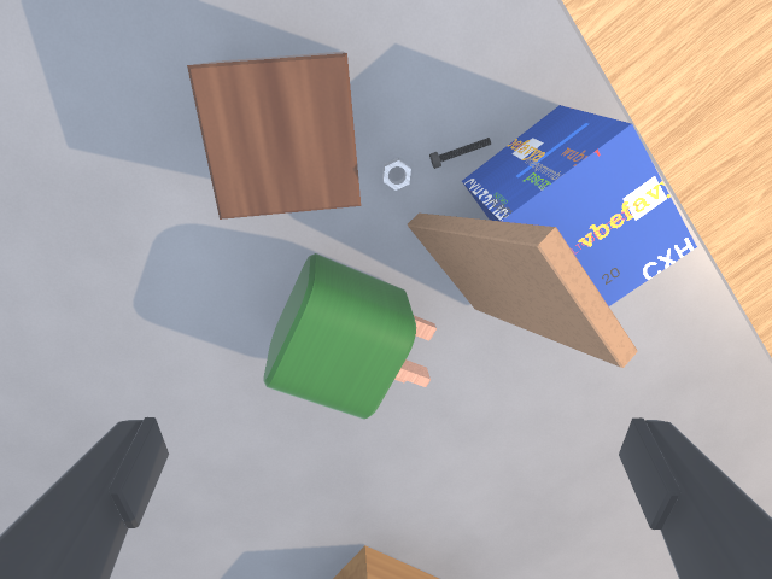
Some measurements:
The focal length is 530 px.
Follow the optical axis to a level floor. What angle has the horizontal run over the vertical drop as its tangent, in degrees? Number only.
26
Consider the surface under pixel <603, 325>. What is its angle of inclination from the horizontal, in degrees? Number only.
20
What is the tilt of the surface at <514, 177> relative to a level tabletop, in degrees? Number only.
90
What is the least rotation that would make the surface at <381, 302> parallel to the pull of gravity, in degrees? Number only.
2
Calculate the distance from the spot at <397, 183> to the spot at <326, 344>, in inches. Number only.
2.5
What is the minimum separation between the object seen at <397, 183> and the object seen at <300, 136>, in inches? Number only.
0.4
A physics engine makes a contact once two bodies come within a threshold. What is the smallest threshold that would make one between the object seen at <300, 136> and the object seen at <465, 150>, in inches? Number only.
1.1
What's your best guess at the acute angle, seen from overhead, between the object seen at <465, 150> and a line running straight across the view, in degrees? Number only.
18
